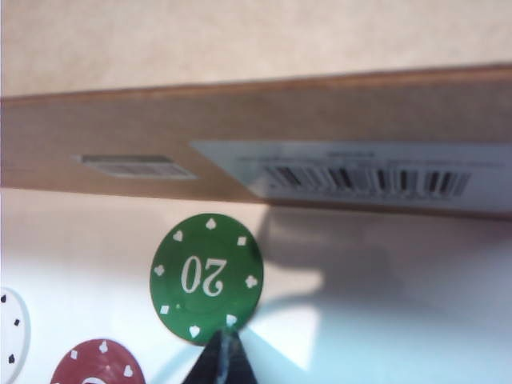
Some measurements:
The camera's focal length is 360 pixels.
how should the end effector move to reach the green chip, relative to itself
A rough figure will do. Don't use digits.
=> Zero inches left, then zero inches up, then one inch forward.
